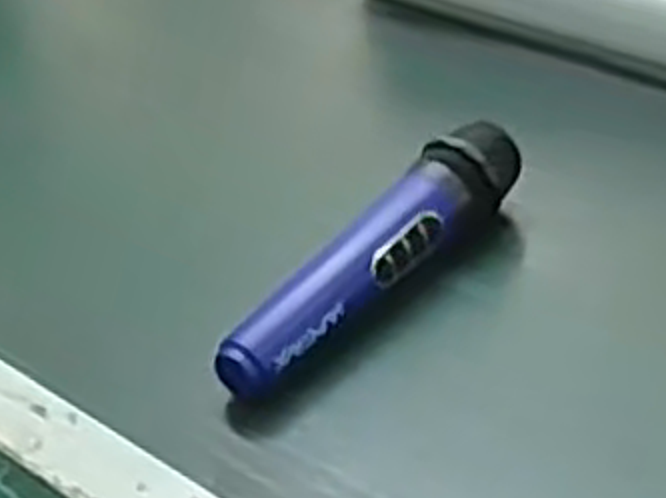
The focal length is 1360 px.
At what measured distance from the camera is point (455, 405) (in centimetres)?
62.9

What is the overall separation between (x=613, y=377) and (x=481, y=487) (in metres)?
0.095

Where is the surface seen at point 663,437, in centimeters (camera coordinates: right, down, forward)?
(14.6, 8.3, 59.2)

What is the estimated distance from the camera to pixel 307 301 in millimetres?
634

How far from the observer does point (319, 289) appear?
25.10 inches

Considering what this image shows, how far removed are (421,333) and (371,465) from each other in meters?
0.095

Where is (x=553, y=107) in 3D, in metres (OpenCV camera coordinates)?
(0.136, -0.087, 0.847)

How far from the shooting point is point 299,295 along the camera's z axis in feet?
2.078

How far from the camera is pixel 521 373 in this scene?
64.1 cm

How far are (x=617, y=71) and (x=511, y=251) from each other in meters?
0.206

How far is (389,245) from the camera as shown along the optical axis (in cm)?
66.0

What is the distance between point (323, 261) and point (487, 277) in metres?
0.101

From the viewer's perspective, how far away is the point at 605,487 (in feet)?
1.869

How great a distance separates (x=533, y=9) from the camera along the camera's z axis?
876mm

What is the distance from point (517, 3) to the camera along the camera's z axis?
88.1 cm

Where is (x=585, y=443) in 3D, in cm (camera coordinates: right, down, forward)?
(11.2, 8.6, 59.7)
